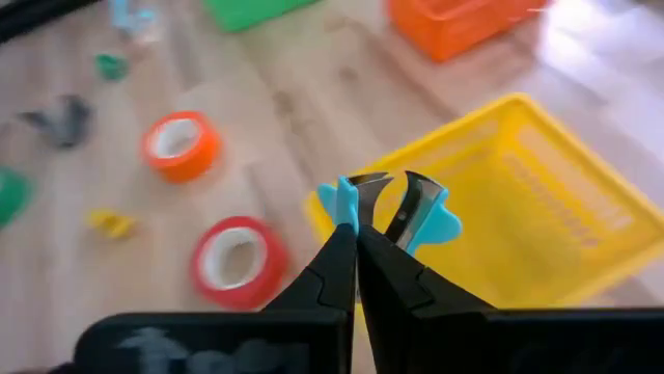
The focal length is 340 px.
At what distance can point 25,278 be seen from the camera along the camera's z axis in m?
0.279

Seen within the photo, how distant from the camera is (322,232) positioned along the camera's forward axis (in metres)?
0.192

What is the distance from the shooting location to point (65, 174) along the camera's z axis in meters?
0.331

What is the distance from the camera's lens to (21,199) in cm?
31.8

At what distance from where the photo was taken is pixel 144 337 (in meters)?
0.033

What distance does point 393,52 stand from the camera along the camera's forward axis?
328 millimetres

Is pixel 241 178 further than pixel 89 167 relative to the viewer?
No

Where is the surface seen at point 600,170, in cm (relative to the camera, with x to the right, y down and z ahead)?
(14.3, -0.8, 17.6)

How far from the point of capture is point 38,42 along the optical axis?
47.1cm

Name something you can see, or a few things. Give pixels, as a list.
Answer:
- light blue staple remover [416,210]
- plastic grips [342,203]

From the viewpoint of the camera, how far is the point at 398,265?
7.6 cm

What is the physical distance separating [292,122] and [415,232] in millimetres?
207

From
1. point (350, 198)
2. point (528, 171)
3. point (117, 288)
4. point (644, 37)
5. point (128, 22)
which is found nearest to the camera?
point (350, 198)

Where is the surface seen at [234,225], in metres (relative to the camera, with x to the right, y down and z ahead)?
(-0.067, 0.028, 0.240)

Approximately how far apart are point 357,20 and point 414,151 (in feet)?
0.720

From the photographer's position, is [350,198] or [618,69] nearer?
[350,198]

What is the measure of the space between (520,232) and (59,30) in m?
0.625

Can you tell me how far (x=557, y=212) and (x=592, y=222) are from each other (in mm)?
23
